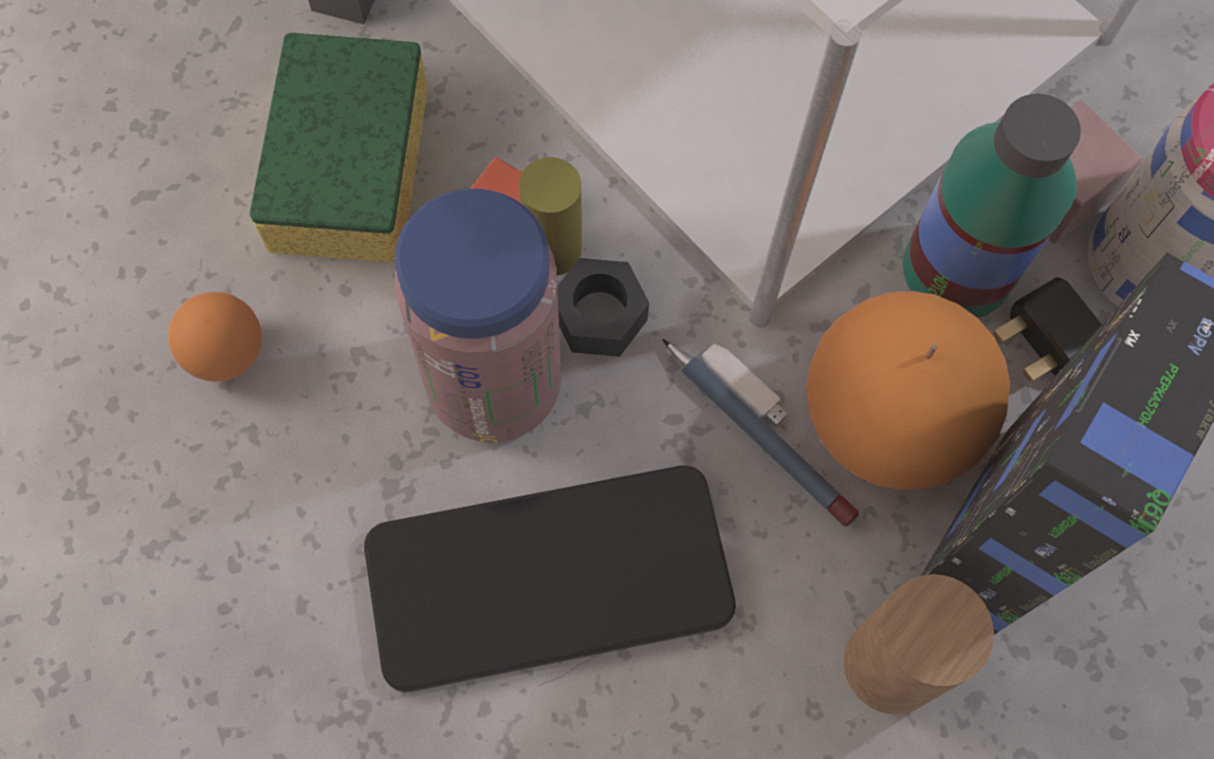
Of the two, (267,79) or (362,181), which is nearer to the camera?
(362,181)

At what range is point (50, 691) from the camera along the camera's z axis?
1.851 ft

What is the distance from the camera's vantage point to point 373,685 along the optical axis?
567 millimetres

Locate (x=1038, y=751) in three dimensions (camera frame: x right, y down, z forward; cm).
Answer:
(17.8, 15.4, 56.2)

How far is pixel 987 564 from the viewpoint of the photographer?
1.675 ft

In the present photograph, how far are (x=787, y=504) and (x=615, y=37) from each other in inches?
9.82

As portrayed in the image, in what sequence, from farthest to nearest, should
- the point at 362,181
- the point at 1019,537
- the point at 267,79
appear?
the point at 267,79 → the point at 362,181 → the point at 1019,537

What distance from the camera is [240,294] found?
0.630 metres

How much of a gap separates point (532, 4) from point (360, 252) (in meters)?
0.160

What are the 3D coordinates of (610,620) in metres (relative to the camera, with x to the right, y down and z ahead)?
(0.001, 0.101, 0.570)

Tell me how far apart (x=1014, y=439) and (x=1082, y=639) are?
0.321 feet

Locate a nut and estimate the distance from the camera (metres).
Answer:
(604,282), 0.622 metres

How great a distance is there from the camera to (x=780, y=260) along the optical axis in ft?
1.844

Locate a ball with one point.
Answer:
(214, 336)

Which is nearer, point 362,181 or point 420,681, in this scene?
point 420,681

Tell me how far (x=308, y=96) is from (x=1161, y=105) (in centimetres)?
41.6

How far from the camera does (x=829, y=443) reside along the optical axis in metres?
0.568

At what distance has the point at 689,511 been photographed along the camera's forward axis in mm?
588

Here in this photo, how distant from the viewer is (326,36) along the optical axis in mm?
638
